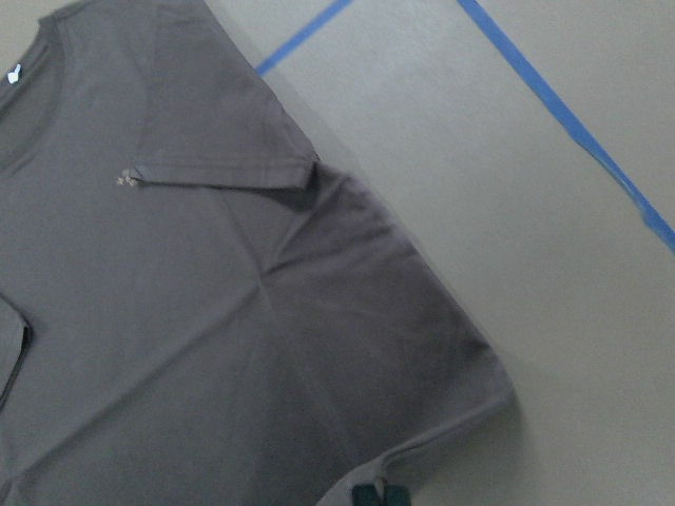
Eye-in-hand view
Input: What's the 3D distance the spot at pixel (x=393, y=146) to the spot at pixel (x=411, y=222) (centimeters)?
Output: The distance is about 5.8 cm.
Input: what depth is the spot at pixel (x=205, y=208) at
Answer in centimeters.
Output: I'd estimate 39.0 cm.
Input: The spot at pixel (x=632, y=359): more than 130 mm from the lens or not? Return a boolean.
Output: true
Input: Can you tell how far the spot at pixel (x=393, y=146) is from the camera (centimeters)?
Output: Roughly 34.7 cm from the viewpoint.
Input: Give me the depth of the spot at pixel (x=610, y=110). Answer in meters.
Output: 0.303 m.
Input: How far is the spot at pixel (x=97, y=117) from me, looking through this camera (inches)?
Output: Approximately 17.4 in.
